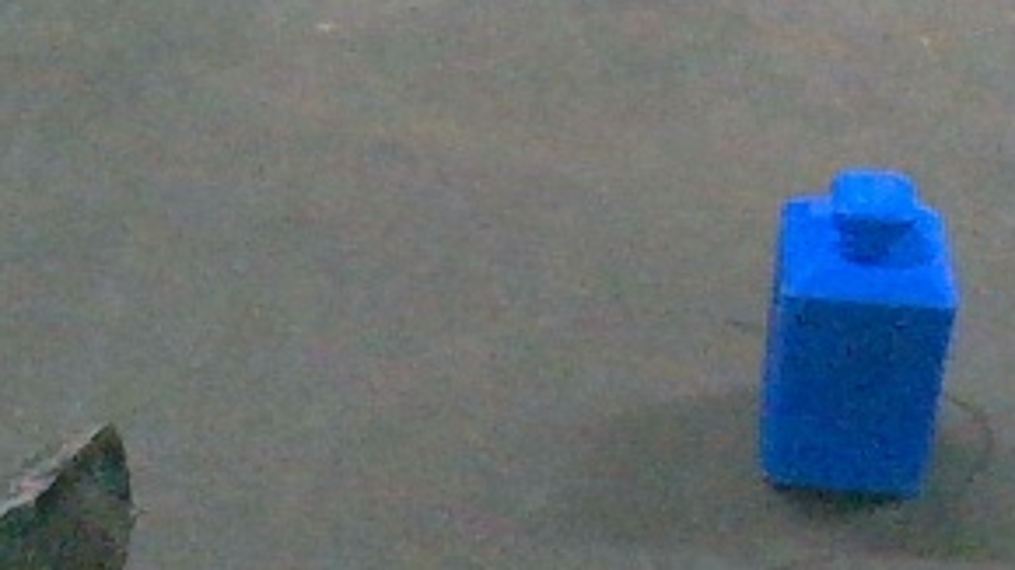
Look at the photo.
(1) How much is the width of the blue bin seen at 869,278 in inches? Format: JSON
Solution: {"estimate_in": 1.9}
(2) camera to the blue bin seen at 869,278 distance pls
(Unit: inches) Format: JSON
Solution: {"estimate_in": 14.9}
